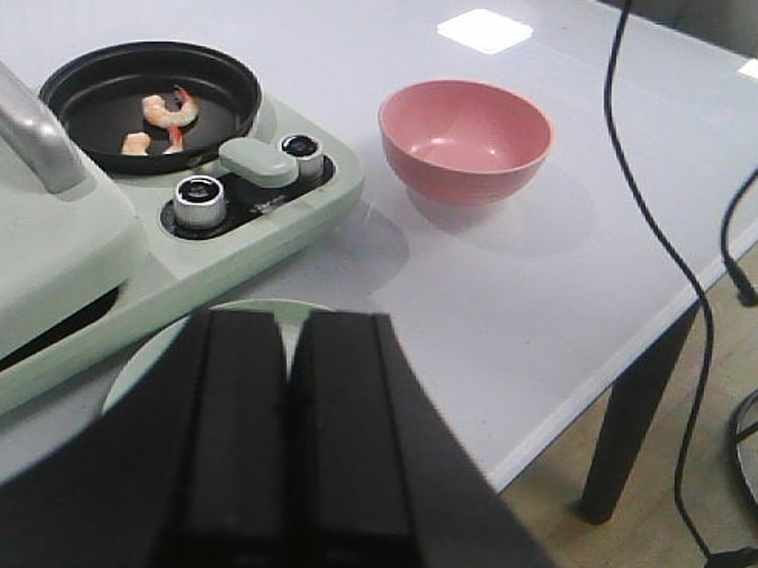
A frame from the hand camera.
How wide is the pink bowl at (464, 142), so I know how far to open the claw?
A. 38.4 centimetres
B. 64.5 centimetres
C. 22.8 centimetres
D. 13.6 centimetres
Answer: D
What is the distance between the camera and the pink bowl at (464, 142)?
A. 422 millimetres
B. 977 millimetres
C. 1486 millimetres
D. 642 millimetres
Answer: D
